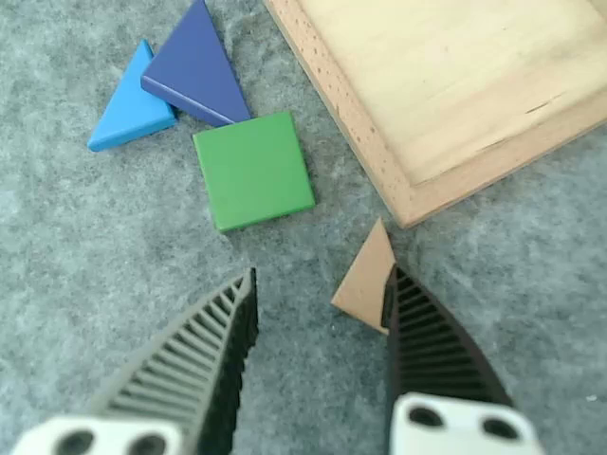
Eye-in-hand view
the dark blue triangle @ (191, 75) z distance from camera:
145 millimeters
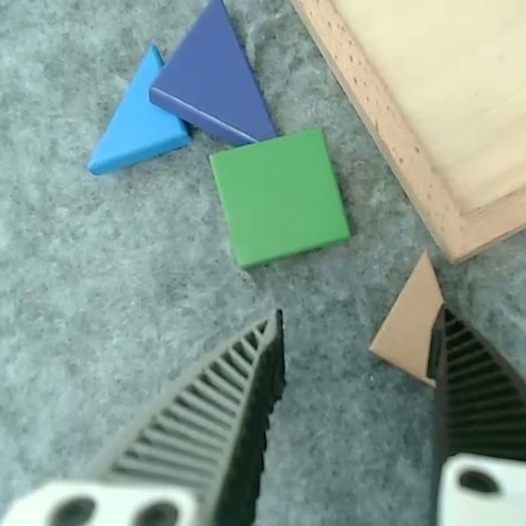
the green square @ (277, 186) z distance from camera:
131 millimeters
